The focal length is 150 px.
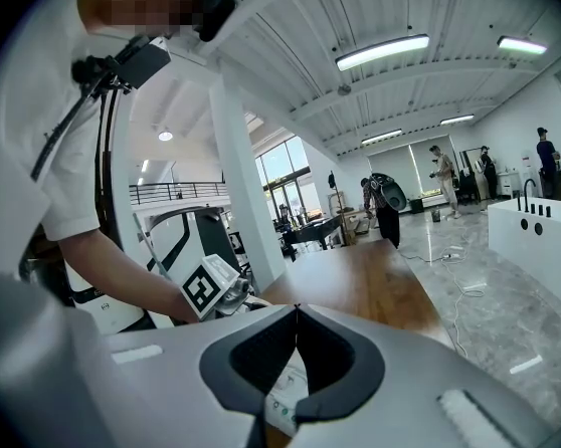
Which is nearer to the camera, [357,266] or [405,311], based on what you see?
[405,311]

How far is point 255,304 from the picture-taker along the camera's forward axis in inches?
10.02

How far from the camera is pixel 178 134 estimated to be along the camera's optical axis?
4474 mm

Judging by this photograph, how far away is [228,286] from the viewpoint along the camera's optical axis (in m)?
0.21

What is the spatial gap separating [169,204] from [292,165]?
16.608 feet

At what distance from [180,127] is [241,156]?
4.98 metres

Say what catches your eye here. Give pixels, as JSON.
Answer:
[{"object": "pack", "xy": [284, 399]}]

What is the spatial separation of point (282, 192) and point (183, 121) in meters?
4.30

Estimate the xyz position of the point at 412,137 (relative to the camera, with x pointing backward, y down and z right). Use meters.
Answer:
(-3.383, -2.833, 4.062)

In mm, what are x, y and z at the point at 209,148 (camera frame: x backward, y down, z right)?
(-6413, -3491, -3308)

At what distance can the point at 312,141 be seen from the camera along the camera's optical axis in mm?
3397

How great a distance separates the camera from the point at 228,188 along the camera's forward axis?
4.270 ft

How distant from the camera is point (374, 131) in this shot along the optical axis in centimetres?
329.9

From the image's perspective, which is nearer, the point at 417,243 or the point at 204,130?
the point at 417,243

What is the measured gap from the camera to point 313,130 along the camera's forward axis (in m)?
3.38

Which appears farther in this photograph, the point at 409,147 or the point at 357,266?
the point at 409,147

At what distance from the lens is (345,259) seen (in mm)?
714

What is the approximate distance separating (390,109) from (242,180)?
3.91 m
